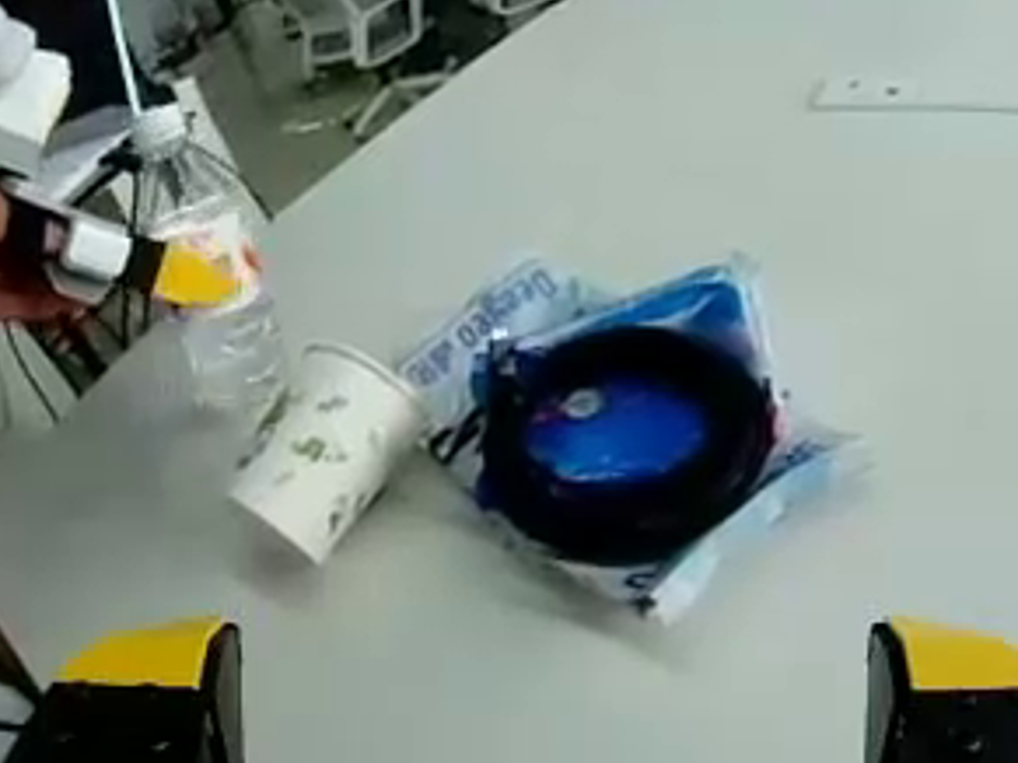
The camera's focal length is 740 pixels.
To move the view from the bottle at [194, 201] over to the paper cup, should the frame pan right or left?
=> Right.
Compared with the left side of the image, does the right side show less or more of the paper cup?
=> Less.
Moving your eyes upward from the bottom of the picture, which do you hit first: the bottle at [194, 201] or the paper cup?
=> The paper cup.
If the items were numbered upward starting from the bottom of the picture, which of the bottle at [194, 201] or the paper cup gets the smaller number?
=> The paper cup.
